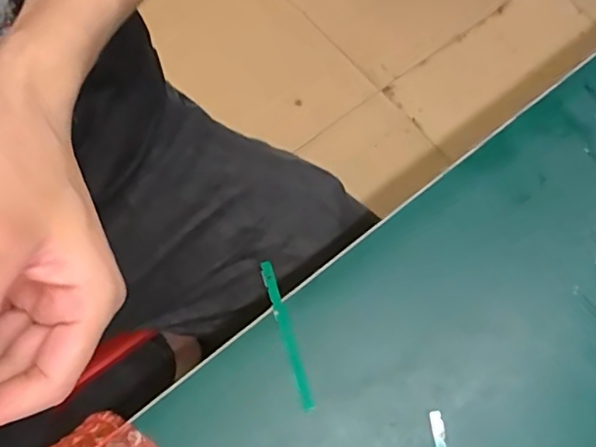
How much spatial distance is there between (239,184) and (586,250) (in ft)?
0.82

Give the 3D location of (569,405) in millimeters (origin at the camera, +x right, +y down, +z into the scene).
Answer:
(126, 86, 275)

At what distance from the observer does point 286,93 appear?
125.8 cm

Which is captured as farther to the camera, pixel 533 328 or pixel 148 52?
pixel 148 52

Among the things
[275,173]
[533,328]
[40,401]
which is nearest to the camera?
[40,401]

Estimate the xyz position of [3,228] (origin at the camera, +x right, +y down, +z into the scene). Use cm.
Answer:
(-10.2, 0.2, 19.3)

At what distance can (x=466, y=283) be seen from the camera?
296mm

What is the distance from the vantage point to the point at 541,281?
0.967 feet

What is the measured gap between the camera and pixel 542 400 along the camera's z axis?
27.6cm

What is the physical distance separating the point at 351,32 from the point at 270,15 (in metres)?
0.19

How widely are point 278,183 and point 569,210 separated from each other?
0.22m

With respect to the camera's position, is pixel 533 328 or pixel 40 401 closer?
pixel 40 401

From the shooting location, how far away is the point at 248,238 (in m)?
0.45

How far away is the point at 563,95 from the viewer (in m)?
0.34

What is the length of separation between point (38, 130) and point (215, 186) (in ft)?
0.77

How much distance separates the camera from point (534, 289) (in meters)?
0.29

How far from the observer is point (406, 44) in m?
1.44

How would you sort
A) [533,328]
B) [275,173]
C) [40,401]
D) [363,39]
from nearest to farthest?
[40,401], [533,328], [275,173], [363,39]

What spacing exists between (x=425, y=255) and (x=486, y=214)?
38 millimetres

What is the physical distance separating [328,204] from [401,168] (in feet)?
2.58

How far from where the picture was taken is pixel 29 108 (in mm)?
222

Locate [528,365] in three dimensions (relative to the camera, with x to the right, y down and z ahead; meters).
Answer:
(0.110, 0.069, 0.282)

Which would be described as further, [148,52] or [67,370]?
[148,52]
